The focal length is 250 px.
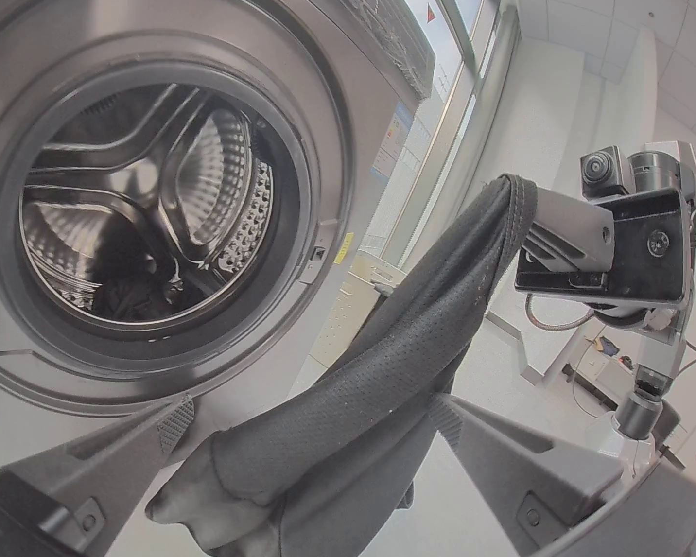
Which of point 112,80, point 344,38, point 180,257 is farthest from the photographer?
point 180,257

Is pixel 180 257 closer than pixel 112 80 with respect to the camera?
No

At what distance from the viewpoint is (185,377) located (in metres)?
0.285

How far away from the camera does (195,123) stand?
362mm

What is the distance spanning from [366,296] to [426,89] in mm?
537

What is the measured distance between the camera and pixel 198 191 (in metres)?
0.438

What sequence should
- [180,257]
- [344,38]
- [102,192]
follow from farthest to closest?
[180,257]
[102,192]
[344,38]

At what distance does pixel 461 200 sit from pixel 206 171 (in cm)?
206.3

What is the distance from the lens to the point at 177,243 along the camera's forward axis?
17.84 inches

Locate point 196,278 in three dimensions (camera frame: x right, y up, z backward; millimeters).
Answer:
(-312, -2, -464)

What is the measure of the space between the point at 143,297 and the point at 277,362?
0.859 ft

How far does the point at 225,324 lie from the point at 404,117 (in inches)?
15.67

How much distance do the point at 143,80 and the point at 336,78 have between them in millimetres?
184

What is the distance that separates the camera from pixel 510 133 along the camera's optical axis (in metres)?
1.883

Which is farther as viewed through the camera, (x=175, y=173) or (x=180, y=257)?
(x=180, y=257)

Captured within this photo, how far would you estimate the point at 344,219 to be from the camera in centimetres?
36.5

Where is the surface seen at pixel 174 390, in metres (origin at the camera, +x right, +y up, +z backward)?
(-0.231, -0.158, -0.278)

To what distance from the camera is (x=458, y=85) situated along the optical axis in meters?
1.612

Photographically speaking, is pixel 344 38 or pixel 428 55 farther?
pixel 428 55

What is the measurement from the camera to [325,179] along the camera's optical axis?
302 millimetres

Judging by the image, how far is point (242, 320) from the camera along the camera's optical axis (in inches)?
12.47

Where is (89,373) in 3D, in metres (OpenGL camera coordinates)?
(-0.255, -0.101, -0.164)

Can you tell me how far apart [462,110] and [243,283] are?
2.134 meters
